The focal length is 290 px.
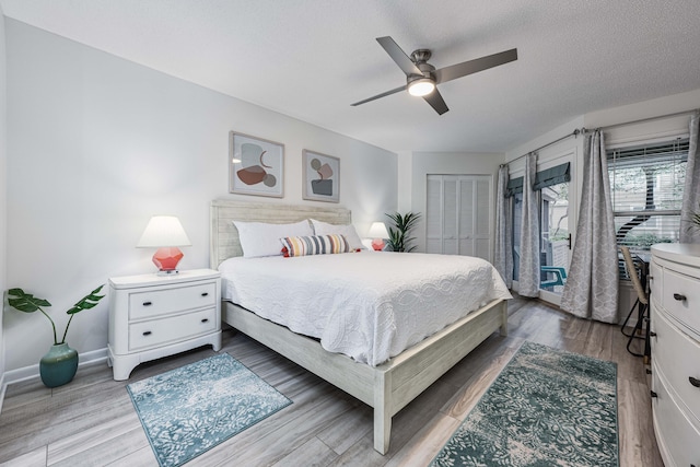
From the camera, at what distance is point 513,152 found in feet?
16.6

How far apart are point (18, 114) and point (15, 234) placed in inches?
33.6

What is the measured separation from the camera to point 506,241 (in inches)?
202

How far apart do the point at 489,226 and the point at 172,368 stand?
17.2 ft

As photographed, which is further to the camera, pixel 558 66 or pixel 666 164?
pixel 666 164

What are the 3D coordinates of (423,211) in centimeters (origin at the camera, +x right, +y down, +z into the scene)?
(139, -41, 538)

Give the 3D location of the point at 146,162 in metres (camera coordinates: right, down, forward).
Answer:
(-1.84, -0.64, 2.57)

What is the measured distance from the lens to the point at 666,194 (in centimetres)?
313

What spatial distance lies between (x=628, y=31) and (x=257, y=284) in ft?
10.9

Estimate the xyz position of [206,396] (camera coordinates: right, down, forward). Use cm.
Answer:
(-93, 105, 184)

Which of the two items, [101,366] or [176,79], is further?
[176,79]

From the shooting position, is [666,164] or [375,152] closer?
[666,164]

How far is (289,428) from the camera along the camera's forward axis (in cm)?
156

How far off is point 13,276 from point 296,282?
2.02m

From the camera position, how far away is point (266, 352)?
8.18 feet

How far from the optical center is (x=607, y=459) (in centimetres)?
135

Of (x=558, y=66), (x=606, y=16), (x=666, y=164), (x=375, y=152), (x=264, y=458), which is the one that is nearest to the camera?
(x=264, y=458)

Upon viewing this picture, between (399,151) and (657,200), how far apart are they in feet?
11.7

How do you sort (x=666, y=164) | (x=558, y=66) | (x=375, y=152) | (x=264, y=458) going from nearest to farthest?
(x=264, y=458) → (x=558, y=66) → (x=666, y=164) → (x=375, y=152)

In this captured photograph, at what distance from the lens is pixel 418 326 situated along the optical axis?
166 centimetres

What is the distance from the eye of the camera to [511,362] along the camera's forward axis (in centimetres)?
233

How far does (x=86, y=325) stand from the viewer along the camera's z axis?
2.30 metres

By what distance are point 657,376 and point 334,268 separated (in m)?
1.81
